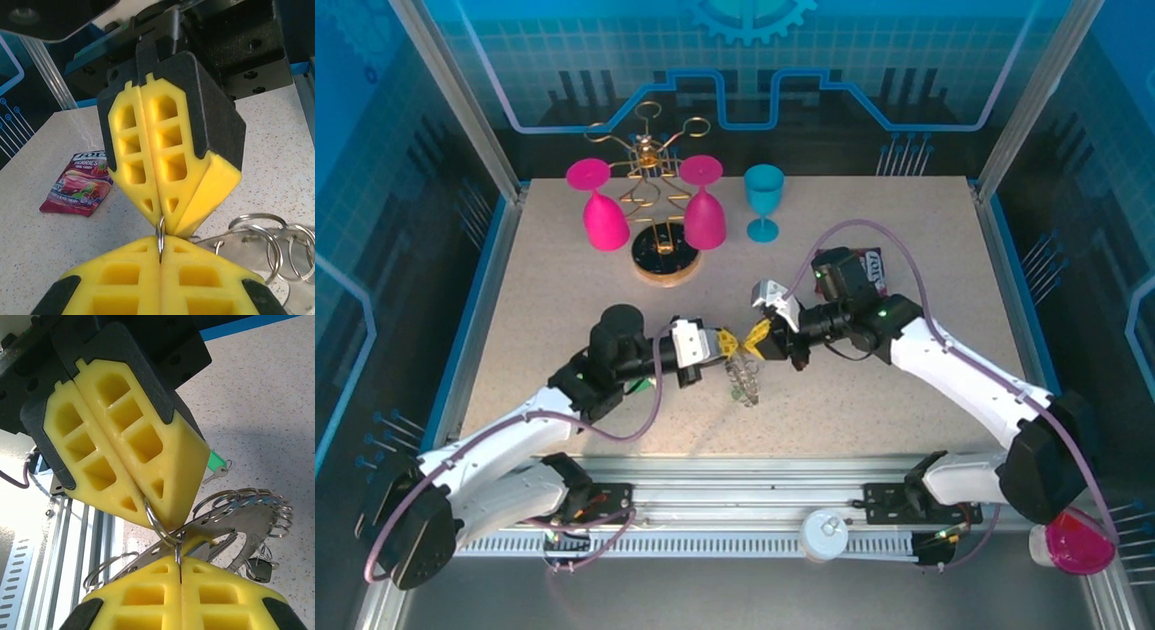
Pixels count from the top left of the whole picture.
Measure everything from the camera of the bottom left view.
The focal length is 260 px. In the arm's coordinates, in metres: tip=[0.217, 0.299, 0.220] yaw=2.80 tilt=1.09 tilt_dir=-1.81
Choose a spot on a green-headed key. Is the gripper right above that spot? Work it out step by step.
Green-headed key: pixel (215, 461)
Where the gripper would land: (221, 627)
Offset right in the image: about 0.012 m, after correcting for the viewing angle (in raw pixels, the point is left of the landing spot)
Offset up in the image: about 0.207 m
Image right, in the arm's axes = (cos(yaw), sin(yaw)) = (cos(2.80), sin(2.80)) = (-0.942, 0.335)
Image up, in the arm's axes = (-sin(yaw), cos(yaw)) = (-0.335, -0.942)
Move = offset right * image right + offset up * image up = 0.012 * (-0.942, 0.335) + 0.207 * (-0.335, -0.942) = (-0.081, -0.191) m
New position = tip + move = (0.217, 0.299) + (-0.081, -0.191) = (0.136, 0.108) m
Distance to move = sqrt((-0.081)^2 + (-0.191)^2) = 0.207 m
Lined up (within 0.02 m)? 0.207 >= 0.02, so no
